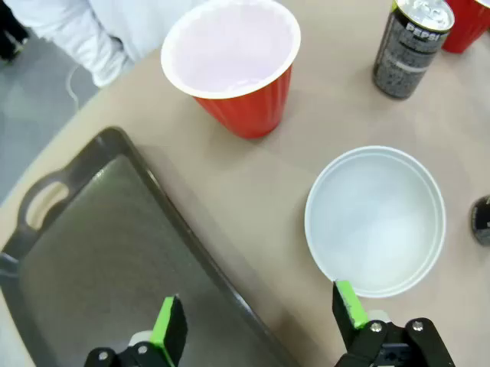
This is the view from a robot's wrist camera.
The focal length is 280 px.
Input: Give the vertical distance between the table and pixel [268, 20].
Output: Approx. 100 mm
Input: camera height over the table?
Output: Approx. 246 mm
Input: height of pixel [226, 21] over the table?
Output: Approx. 97 mm
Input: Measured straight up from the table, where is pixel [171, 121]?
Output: Approx. 0 mm
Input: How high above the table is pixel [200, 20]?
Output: Approx. 102 mm
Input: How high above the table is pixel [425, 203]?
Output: Approx. 32 mm
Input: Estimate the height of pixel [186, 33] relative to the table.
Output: Approx. 101 mm
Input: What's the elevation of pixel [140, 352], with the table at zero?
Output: Approx. 151 mm
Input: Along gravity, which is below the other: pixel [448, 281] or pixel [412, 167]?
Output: Pixel [448, 281]
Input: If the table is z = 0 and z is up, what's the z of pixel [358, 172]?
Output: Approx. 30 mm
